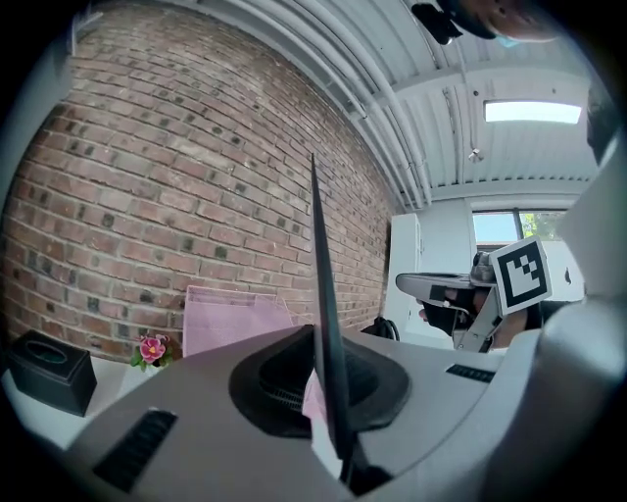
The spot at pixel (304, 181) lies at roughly 686 mm from the camera.
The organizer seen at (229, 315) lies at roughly 430 mm from the camera.
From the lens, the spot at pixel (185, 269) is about 356 mm away.
